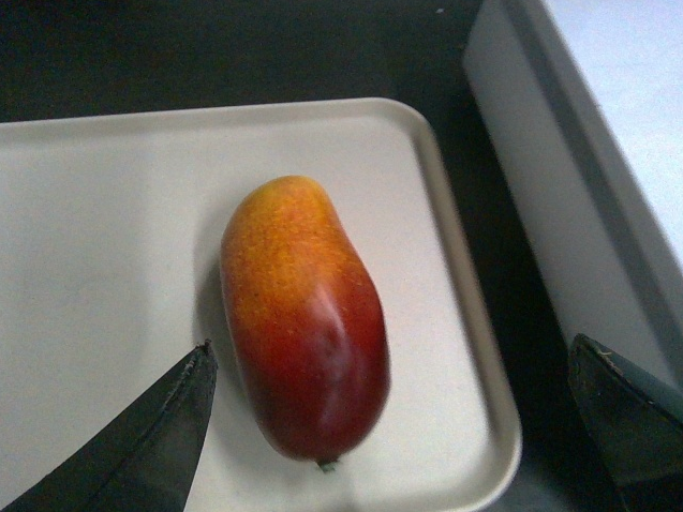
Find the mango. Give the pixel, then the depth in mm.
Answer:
(302, 319), 153 mm

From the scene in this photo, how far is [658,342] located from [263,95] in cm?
24.5

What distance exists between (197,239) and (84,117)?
0.344ft

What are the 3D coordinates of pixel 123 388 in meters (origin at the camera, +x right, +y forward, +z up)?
(-0.098, 0.195, -0.060)

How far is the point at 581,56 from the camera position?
0.572ft

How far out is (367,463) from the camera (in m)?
0.182

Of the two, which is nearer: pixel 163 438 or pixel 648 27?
pixel 163 438

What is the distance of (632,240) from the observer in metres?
0.140

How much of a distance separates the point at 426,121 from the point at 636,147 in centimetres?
12.5

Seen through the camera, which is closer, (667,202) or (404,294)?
(667,202)

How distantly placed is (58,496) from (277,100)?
25.2cm

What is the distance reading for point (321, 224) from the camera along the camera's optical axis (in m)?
0.179

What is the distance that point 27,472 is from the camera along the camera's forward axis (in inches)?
7.05

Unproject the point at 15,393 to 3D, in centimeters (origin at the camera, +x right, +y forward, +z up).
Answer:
(-14.5, 19.3, -6.2)

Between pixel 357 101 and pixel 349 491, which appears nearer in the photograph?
pixel 349 491

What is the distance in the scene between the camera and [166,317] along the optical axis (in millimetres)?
209

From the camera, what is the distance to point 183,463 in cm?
8.5

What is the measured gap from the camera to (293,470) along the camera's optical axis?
0.590 ft
